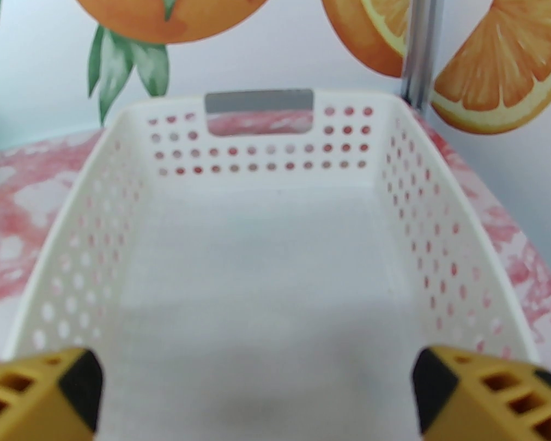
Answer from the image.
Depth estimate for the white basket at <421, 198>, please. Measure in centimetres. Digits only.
21.6
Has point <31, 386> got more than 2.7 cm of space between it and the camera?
yes
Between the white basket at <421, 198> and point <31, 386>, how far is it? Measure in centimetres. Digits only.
22.0
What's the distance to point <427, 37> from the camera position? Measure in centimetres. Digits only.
40.3
